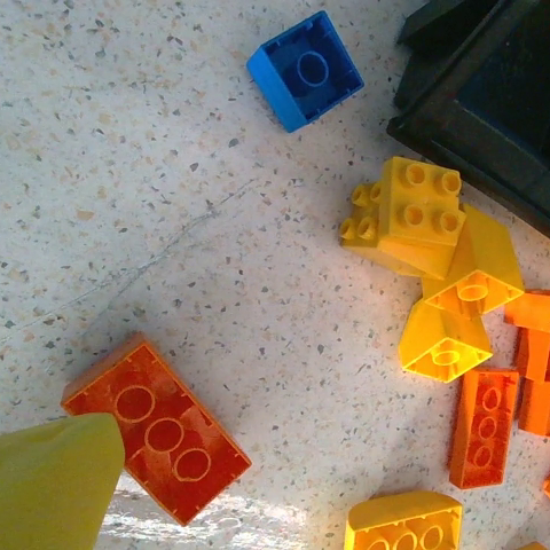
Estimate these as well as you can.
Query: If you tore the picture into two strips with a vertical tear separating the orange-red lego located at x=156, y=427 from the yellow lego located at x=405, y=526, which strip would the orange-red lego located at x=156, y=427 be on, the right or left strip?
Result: left
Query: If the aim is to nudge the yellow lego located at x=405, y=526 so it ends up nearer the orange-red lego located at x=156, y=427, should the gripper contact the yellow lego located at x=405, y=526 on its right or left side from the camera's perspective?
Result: right
